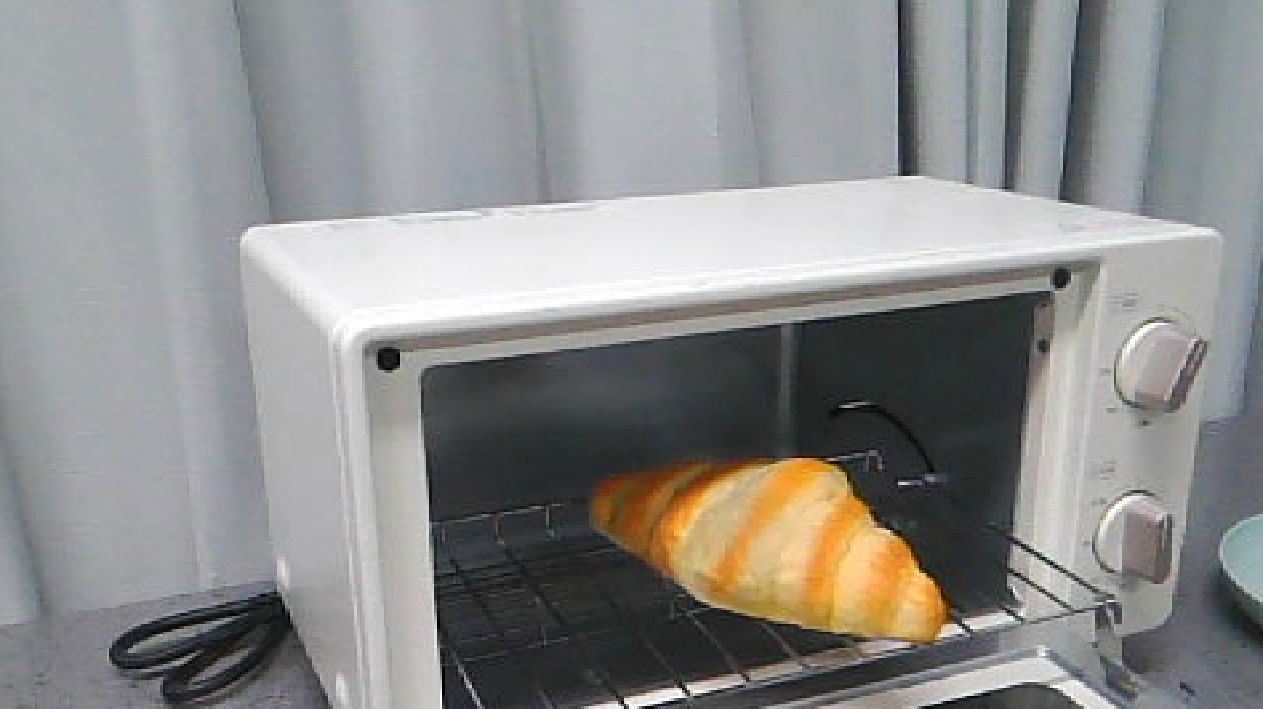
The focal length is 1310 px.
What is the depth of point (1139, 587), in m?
0.562
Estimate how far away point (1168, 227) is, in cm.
51.2
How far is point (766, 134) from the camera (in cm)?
77.0
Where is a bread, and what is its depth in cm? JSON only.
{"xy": [766, 539], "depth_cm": 47.2}
